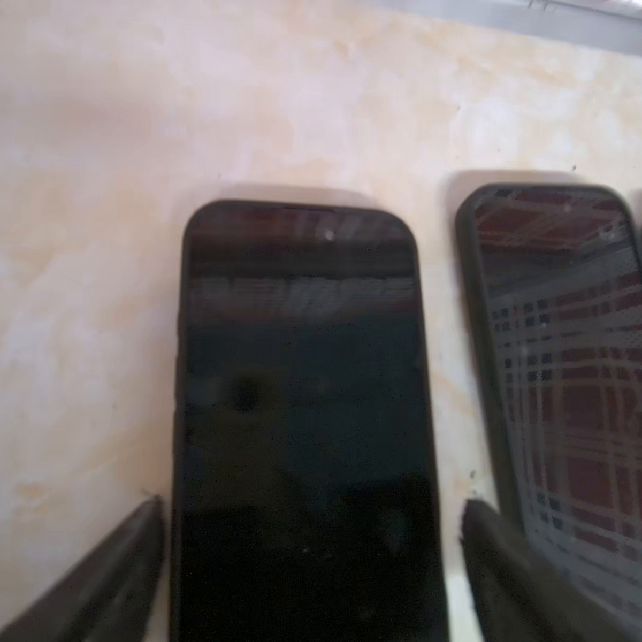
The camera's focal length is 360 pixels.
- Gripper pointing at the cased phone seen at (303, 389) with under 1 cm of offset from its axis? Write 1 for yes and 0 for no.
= 0
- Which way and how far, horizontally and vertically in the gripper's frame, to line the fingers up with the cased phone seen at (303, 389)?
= 0.2 cm left, 2.4 cm up
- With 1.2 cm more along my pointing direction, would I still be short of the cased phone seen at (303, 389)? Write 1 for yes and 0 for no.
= 1
